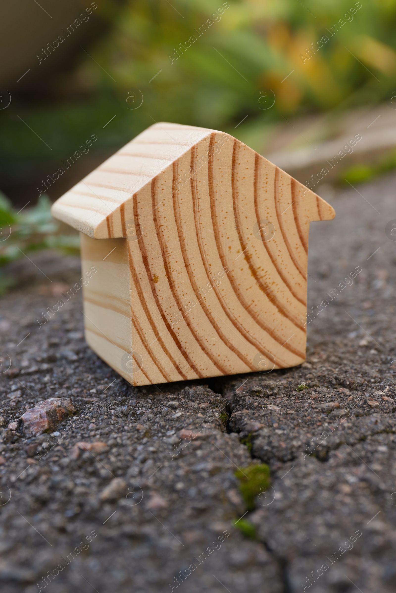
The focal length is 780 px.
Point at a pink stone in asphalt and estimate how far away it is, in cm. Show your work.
Pixel: (47, 414)
Endpoints: (25, 426), (72, 403)
Apparent span = √((72 − 25)² + (426 − 403)²) = 52 px
Physical span ≈ 1.2 cm
Depth = focal length × physical span ÷ apparent span = 780 × 1.2 ÷ 52 = 18.0 cm
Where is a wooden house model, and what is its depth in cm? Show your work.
Pixel: (192, 258)
Endpoints: (142, 132), (240, 372)
Apparent span = √((240 − 142)² + (372 − 132)²) = 259 px
Physical span ≈ 6.2 cm
Depth = focal length × physical span ÷ apparent span = 780 × 6.2 ÷ 259 = 18.7 cm
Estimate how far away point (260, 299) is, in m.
0.19
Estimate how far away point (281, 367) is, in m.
0.20
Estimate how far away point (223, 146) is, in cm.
17.8
